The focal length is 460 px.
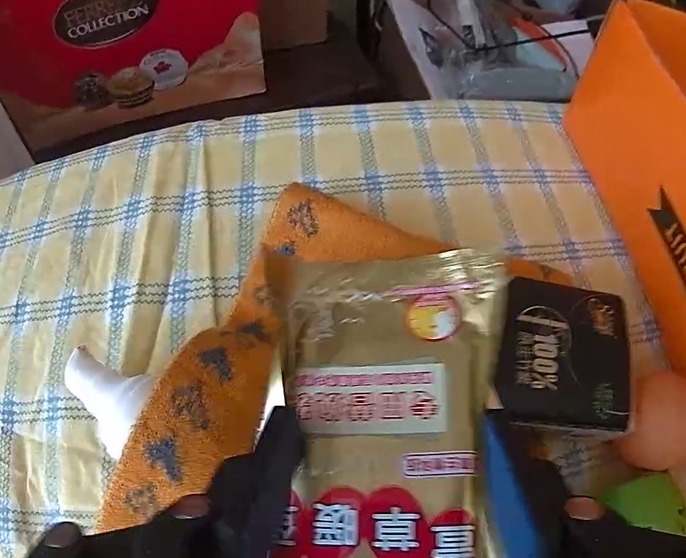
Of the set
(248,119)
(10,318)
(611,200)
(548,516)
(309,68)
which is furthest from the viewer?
(309,68)

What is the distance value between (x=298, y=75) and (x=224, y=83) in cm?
9.7

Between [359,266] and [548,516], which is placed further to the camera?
[359,266]

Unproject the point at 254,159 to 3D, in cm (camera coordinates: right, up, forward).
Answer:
(-4.4, 5.8, 21.5)

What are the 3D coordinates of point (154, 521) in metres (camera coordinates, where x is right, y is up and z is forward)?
(-0.035, -0.043, 0.070)

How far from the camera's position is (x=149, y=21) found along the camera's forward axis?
390mm

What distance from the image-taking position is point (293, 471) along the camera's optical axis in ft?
0.352

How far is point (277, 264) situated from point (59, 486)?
12.3cm

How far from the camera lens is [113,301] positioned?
0.177 meters

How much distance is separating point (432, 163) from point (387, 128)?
0.032m

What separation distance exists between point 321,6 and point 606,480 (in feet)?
1.930

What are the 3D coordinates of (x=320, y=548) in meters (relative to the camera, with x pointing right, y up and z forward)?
(-0.007, -0.067, 0.101)

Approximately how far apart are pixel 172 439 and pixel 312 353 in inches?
1.86

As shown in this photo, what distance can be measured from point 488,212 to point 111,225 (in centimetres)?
17.6

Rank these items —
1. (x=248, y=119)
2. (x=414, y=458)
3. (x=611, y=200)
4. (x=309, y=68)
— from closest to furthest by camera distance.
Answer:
(x=414, y=458), (x=611, y=200), (x=248, y=119), (x=309, y=68)

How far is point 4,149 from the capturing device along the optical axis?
33.2 cm

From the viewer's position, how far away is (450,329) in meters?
0.131

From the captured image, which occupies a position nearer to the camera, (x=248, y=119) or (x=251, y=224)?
(x=251, y=224)

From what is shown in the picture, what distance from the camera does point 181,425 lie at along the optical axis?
0.118m

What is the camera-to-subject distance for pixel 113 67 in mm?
419

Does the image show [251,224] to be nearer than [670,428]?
No

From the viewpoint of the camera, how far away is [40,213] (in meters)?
0.203

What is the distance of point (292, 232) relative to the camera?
0.174 metres
